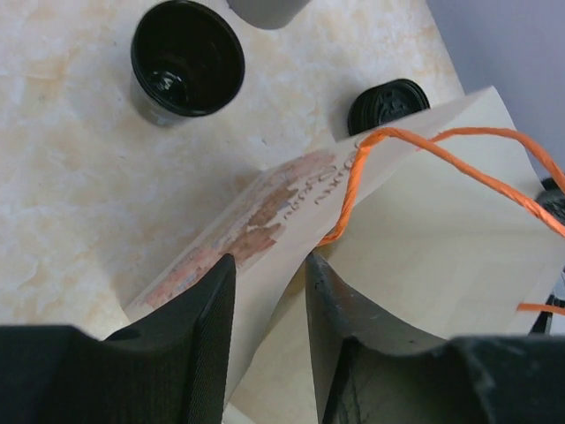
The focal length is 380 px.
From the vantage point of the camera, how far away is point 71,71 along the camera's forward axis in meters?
0.344

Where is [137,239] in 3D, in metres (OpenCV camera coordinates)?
(-0.142, 0.027, 0.367)

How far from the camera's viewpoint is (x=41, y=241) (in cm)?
32.6

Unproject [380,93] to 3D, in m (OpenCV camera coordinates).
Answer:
(0.117, -0.143, 0.462)

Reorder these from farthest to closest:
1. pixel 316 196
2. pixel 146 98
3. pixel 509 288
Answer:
pixel 146 98 → pixel 509 288 → pixel 316 196

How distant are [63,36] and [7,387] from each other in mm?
402

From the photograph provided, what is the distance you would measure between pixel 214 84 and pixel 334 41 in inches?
9.08

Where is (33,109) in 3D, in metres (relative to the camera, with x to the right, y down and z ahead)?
(-0.221, -0.091, 0.328)

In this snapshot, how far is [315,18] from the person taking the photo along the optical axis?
489mm

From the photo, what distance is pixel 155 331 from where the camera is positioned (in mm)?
74

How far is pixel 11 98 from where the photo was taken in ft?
1.050

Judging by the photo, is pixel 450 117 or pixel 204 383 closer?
pixel 204 383

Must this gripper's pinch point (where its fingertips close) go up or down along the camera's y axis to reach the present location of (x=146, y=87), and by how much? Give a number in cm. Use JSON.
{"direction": "up", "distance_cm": 11.3}

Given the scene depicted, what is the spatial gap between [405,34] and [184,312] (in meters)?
0.599

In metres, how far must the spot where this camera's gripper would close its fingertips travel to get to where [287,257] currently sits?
0.012

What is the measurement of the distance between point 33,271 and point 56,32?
0.218m

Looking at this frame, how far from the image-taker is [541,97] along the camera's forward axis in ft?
2.026

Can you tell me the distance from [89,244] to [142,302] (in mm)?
73

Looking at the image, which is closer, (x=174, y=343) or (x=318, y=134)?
(x=174, y=343)

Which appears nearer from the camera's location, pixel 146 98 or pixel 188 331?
pixel 188 331

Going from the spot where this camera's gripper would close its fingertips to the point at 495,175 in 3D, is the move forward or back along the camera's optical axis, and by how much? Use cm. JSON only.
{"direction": "forward", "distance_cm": 8.3}

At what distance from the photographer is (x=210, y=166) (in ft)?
1.338

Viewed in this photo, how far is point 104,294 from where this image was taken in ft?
1.146

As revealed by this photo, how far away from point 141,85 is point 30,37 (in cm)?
14.3

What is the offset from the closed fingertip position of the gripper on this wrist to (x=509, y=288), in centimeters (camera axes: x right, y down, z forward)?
(14.6, 2.8, 9.0)

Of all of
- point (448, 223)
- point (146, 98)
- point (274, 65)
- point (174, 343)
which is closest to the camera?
point (174, 343)

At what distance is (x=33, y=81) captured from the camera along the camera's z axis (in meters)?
0.329
